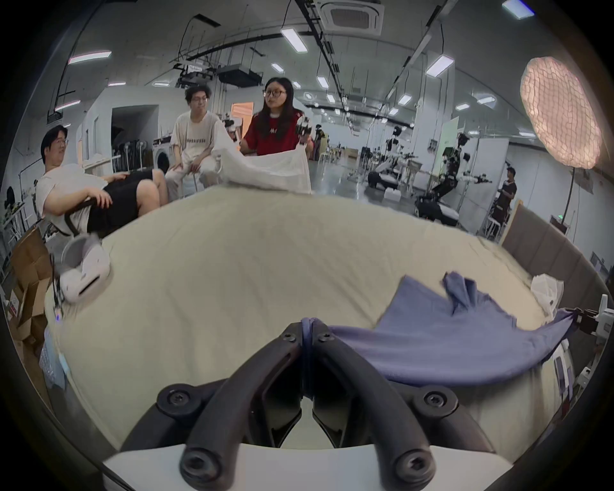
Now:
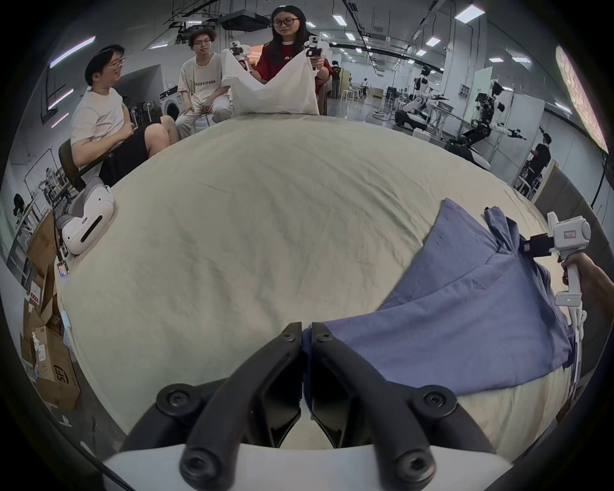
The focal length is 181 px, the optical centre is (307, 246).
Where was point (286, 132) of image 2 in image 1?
[267, 213]
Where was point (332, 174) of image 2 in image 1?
[305, 265]
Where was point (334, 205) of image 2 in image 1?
[306, 296]
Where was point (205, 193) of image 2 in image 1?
[199, 277]
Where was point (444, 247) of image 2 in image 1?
[397, 323]
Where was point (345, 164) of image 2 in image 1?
[317, 252]
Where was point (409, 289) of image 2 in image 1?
hidden
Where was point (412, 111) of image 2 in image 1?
[384, 171]
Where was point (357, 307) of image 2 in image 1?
hidden
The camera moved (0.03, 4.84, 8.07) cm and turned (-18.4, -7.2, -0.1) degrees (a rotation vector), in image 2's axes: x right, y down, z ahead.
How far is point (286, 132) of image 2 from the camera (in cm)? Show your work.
In image 1: (267, 213)
Lens distortion: too large to triangulate
Depth by eye ~ 51.8 cm
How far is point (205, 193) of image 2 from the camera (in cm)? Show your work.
In image 1: (199, 277)
Lens distortion: too large to triangulate
Depth by eye ~ 29.1 cm
